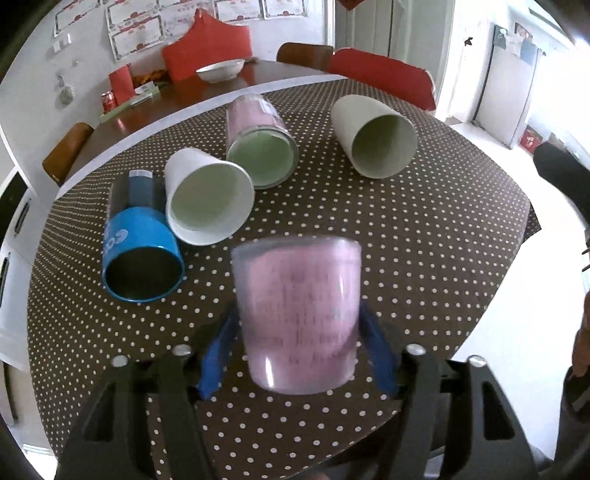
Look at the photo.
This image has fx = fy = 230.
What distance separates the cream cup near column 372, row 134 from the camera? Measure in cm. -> roughly 23.9 centimeters
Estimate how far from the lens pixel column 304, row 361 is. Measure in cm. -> roughly 8.0 centimeters
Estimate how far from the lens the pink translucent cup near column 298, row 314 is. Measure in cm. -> roughly 8.2 centimeters
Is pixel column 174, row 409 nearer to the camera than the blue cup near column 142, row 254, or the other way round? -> pixel column 174, row 409
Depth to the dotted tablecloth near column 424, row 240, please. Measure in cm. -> roughly 18.6 centimeters
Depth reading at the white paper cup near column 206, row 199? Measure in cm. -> roughly 18.0 centimeters
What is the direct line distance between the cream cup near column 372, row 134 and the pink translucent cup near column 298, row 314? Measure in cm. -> roughly 24.1 centimeters
